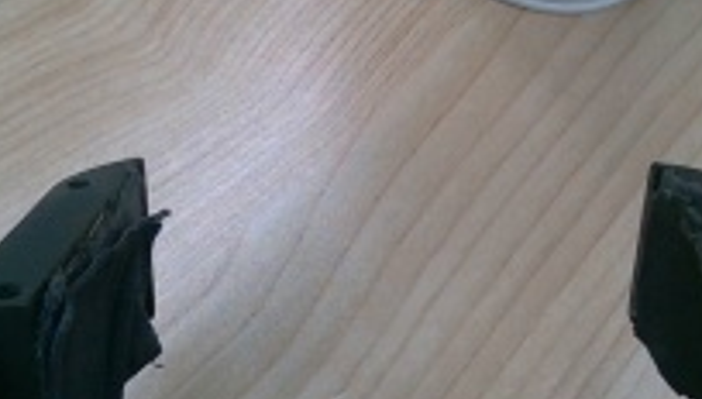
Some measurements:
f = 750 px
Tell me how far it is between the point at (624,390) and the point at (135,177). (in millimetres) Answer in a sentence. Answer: That's roughly 108 millimetres.
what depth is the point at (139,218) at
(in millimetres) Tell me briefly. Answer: Somewhere near 97 millimetres.
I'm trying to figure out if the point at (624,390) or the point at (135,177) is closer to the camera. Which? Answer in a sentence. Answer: The point at (135,177) is the nearer one.
